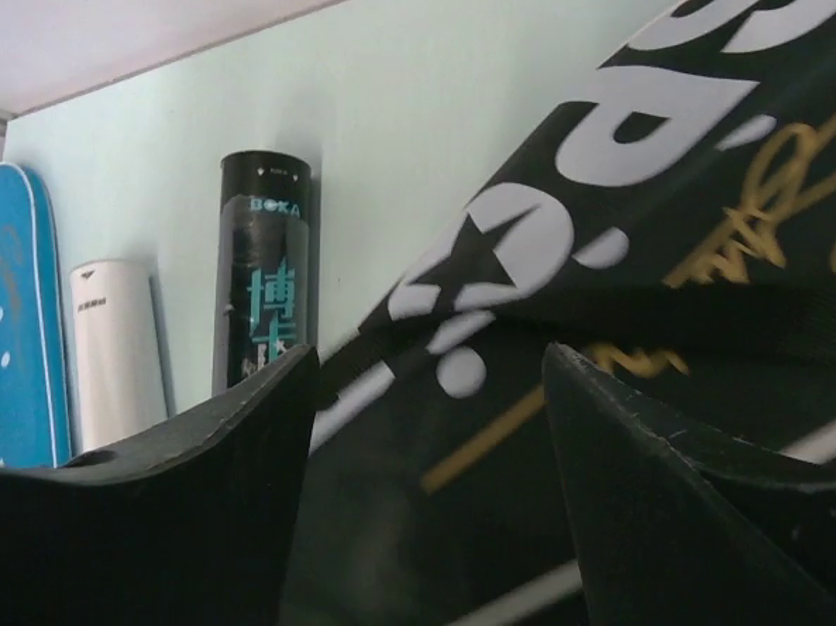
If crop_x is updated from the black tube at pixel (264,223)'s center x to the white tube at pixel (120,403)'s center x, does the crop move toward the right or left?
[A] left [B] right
A
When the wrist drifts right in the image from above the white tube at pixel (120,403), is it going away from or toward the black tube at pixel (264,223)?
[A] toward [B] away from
A
